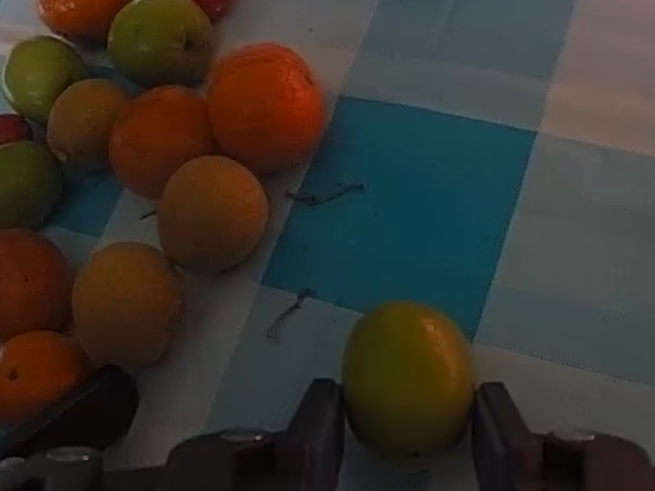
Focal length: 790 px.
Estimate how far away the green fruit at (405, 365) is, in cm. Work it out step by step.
True span: about 2.9 cm
Edges: (394, 301), (423, 457)
Apparent span = sqrt((423 - 394)^2 + (457 - 301)^2) = 159 px
Depth = focal length * true span / apparent span = 790 * 2.9 / 159 = 14.4 cm
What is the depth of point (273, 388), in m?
0.184
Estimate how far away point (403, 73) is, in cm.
21.6
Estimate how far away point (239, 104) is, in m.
0.194
